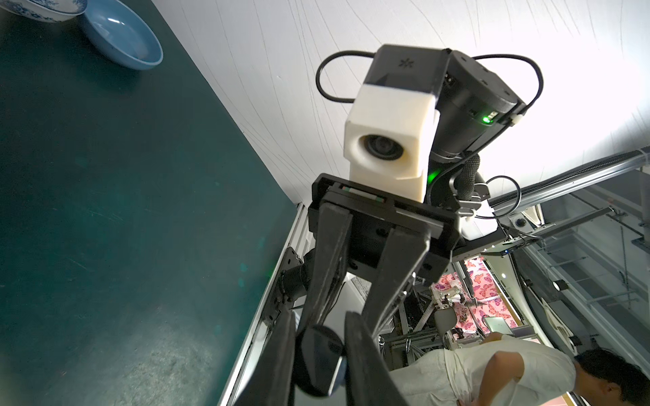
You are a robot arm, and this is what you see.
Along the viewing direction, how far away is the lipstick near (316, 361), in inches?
3 in
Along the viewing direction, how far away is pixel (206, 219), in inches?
16 in
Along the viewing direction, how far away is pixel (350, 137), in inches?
4 in
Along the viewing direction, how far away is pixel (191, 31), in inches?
23 in
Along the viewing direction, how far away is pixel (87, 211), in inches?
11 in
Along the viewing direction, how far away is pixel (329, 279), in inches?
5 in
